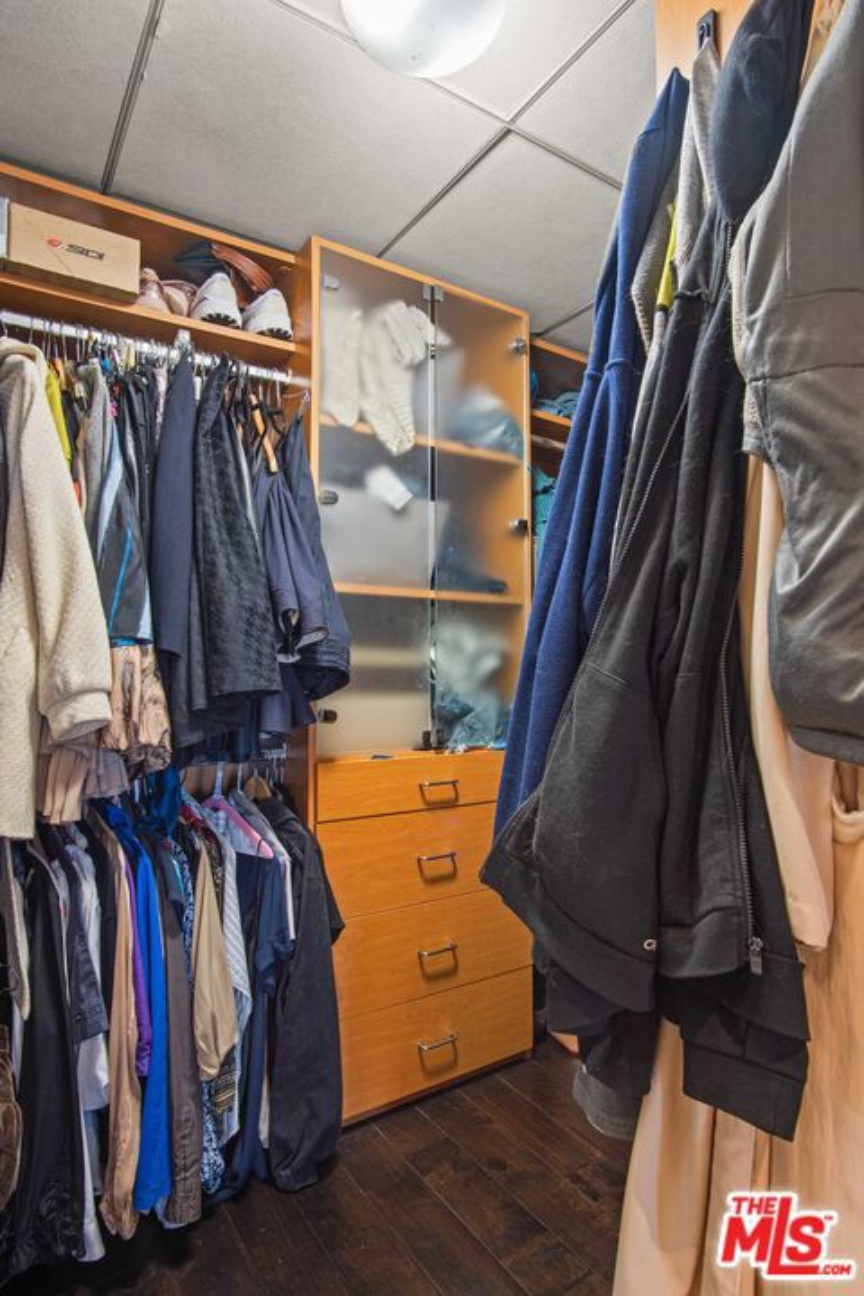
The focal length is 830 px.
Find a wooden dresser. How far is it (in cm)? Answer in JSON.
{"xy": [414, 670], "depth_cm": 198.1}
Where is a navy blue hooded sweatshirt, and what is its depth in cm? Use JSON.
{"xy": [589, 467], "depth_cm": 94.2}
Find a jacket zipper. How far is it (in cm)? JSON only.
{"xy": [726, 719], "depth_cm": 80.4}
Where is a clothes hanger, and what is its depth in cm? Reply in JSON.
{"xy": [234, 814], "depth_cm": 171.2}
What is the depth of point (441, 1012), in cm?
188.8
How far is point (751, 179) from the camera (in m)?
0.807
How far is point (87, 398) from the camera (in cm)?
153.8
